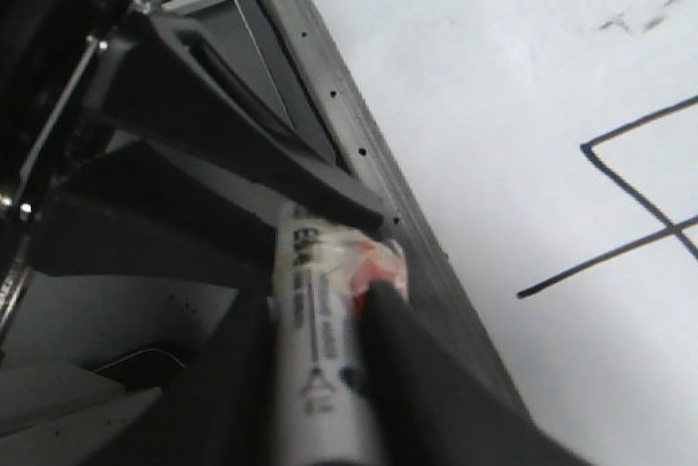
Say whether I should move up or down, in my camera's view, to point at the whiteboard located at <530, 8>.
The gripper should go up.

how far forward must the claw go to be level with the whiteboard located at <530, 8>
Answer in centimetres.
13.2 cm along the approach axis.

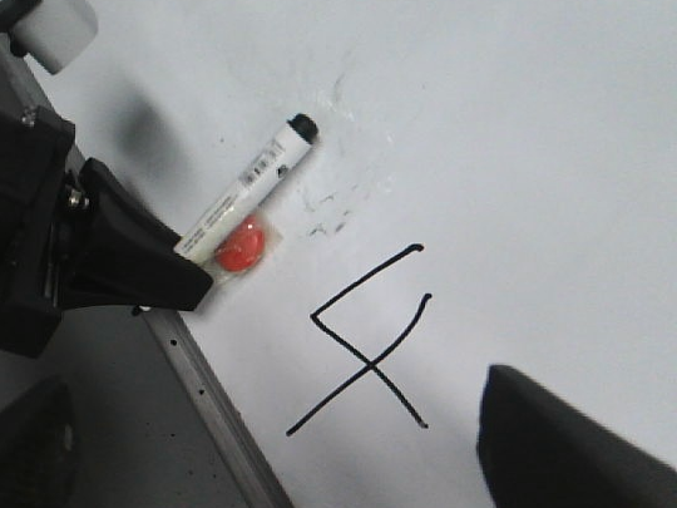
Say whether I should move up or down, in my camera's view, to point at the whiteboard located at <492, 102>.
The gripper should go up.

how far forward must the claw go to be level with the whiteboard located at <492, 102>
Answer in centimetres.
14.5 cm along the approach axis.

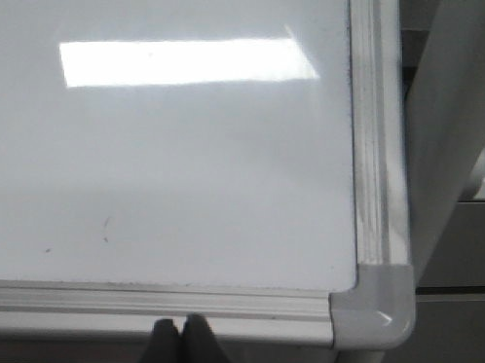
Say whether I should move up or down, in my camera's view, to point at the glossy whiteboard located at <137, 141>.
The gripper should go up.

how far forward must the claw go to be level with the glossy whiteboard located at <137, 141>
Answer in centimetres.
9.4 cm along the approach axis.

